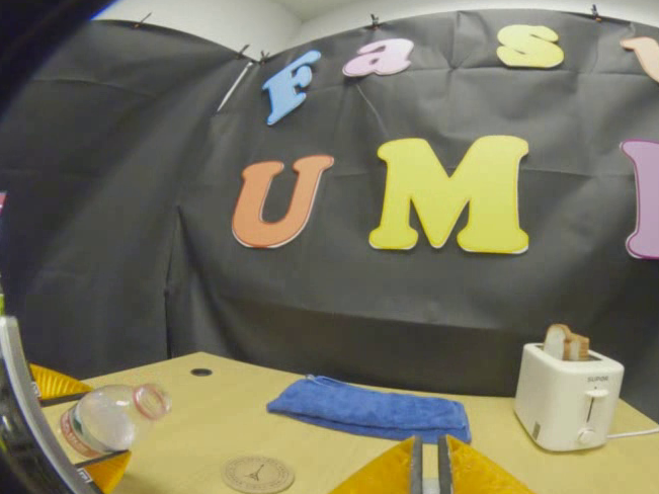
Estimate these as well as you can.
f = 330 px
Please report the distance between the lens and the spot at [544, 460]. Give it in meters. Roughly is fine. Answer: Approx. 0.29 m
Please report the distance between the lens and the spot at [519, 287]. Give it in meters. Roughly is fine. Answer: Approx. 0.55 m
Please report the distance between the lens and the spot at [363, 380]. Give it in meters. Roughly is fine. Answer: Approx. 0.71 m
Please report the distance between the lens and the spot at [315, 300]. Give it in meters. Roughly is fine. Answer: Approx. 0.78 m
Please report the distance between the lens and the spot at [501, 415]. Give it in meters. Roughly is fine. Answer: Approx. 0.47 m
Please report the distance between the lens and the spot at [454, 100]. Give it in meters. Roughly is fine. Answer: Approx. 0.75 m
